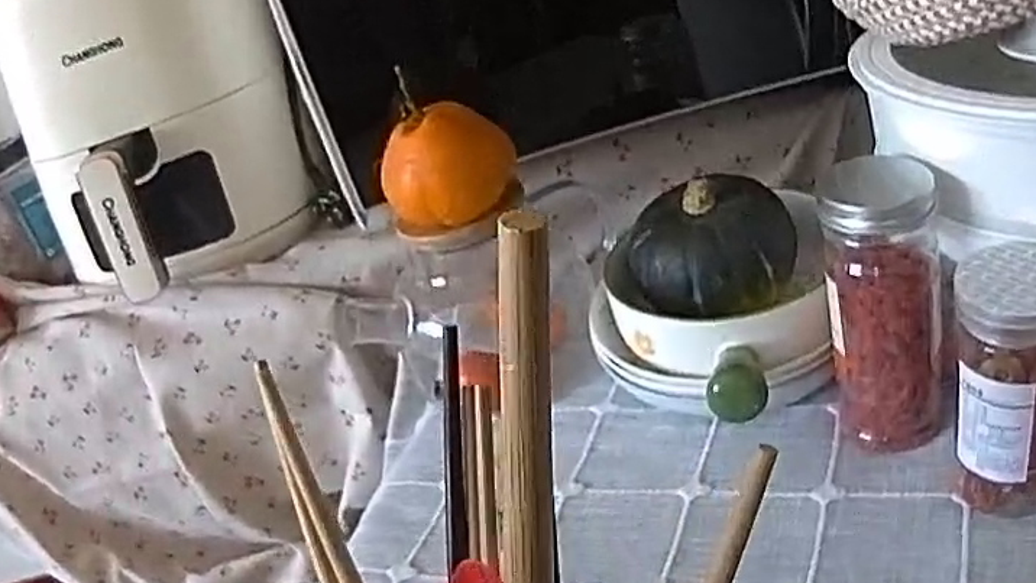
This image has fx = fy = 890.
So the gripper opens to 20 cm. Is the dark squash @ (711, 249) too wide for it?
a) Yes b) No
b

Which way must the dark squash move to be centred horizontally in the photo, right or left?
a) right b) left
b

